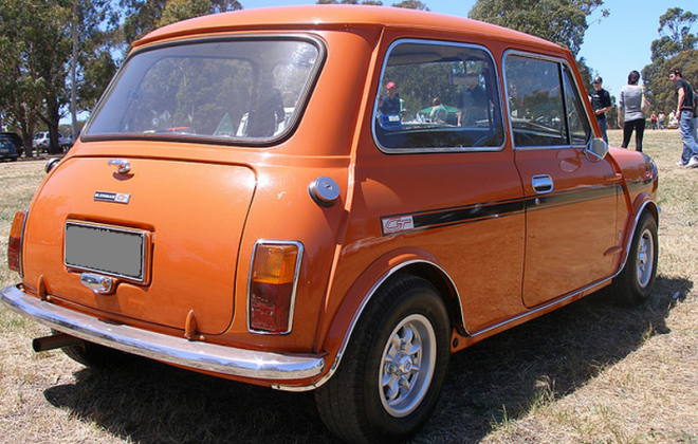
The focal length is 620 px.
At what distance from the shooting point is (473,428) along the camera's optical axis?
2975 mm

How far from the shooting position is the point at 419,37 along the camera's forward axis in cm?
305

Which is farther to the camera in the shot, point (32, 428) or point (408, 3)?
point (408, 3)

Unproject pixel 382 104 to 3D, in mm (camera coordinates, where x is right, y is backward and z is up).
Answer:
(155, -2871, 547)

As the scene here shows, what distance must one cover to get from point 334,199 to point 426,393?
3.56ft

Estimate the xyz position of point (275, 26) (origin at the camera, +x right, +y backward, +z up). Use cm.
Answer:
(-34, -290, 91)

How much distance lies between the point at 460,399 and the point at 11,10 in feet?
136

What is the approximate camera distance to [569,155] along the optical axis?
155 inches

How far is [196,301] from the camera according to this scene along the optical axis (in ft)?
8.12

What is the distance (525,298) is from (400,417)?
3.76 ft

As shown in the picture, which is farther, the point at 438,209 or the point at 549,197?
the point at 549,197

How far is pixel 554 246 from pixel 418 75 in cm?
133

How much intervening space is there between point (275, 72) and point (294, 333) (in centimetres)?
120

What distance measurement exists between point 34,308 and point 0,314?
1.91m

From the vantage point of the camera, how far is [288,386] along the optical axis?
2371 mm

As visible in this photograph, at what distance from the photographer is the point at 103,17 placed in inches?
1698

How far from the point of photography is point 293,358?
2318 millimetres

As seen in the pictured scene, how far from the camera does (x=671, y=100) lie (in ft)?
239

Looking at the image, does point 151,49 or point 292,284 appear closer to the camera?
point 292,284

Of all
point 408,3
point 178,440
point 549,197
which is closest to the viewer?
point 178,440

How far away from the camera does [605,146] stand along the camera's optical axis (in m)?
4.14

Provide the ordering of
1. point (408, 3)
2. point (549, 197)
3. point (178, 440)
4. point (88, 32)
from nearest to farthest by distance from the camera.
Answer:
point (178, 440)
point (549, 197)
point (408, 3)
point (88, 32)

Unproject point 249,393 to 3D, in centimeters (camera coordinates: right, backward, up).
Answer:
(-54, -334, -93)
